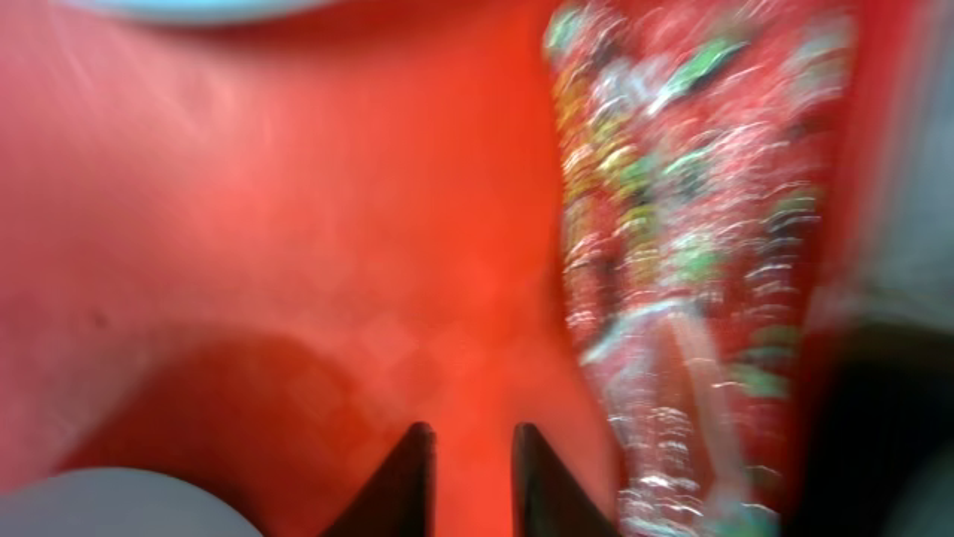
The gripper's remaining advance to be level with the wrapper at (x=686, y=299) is 2.6 centimetres.
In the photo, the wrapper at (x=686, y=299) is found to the right of the gripper.
